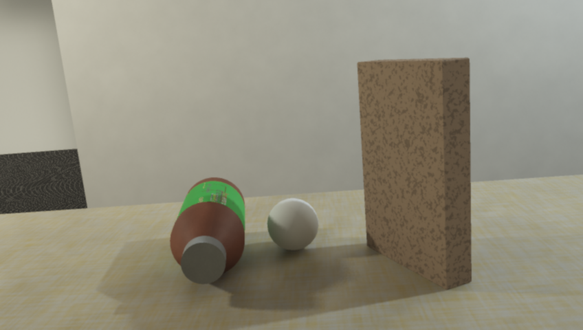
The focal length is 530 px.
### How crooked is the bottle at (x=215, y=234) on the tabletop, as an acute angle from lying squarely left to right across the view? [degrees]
about 85°

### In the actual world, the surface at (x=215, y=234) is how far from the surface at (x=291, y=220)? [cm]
about 7.1 cm

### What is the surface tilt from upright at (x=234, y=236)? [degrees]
about 14°

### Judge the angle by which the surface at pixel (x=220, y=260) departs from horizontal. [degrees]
about 90°

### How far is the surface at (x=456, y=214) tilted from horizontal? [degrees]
about 90°

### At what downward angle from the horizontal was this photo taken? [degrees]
about 12°

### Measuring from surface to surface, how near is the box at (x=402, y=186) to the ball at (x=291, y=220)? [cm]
about 3.9 cm

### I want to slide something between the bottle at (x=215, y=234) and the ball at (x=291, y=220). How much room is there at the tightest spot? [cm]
about 1.8 cm

